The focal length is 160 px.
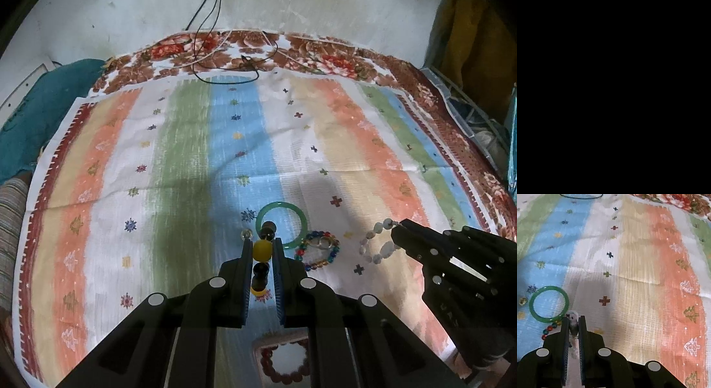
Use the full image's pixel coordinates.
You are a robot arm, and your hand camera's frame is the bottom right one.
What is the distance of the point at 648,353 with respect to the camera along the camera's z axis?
24.9cm

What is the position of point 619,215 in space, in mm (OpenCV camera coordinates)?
(25, -233, 455)

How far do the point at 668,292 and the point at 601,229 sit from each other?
0.774 feet

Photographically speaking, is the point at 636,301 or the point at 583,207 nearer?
the point at 636,301

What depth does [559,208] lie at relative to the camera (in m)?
0.438

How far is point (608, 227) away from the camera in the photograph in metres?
0.412

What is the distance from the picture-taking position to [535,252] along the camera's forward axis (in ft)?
1.066

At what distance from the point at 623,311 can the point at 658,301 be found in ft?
0.251

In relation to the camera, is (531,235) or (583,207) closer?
(531,235)

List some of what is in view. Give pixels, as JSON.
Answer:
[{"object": "white bead bracelet", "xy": [574, 318]}, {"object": "small ring", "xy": [523, 301]}]

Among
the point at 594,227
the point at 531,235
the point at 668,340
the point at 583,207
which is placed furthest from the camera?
the point at 583,207

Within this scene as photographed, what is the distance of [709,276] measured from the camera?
392 mm

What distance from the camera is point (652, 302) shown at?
0.304 meters

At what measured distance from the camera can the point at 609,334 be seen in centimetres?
25.4

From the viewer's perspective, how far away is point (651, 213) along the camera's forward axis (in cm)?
50.6

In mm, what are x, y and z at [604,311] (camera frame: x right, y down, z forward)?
(-15, 35, 275)

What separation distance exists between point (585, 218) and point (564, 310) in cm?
29.1

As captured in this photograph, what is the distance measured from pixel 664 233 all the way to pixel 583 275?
29.8cm
